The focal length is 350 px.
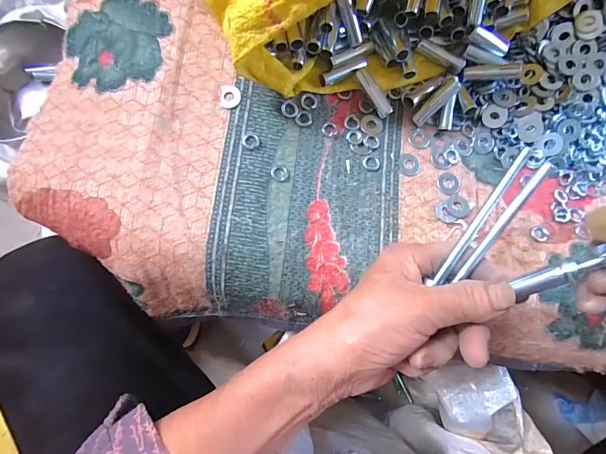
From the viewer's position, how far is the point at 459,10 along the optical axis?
286 millimetres

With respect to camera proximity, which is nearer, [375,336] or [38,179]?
[375,336]

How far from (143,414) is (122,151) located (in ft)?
0.590

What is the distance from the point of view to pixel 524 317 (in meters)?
0.272

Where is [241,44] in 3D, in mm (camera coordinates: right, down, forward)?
(-38, -113, 219)

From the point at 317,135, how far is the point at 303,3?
0.100 m

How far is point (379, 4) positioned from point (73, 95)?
0.844 ft

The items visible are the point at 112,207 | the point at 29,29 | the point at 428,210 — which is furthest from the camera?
the point at 29,29

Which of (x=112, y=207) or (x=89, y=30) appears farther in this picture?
(x=89, y=30)

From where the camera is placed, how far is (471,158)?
11.79 inches

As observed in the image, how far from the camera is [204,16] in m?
0.288

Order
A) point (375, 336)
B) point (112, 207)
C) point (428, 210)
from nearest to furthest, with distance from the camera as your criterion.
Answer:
point (375, 336), point (112, 207), point (428, 210)

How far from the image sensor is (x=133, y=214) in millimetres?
252

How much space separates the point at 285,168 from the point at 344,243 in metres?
0.073

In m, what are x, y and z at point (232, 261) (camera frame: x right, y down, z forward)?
(-0.051, 0.026, 0.258)

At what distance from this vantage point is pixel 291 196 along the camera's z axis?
0.271 m

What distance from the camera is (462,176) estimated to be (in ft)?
0.959

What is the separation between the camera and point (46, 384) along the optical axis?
8.92 inches

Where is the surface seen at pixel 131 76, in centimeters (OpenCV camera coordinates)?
(-13.3, -11.6, 27.2)

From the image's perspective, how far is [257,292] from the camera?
271 millimetres

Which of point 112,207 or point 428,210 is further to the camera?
point 428,210

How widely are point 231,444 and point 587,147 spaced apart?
0.350 metres

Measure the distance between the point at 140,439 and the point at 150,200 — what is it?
151 mm
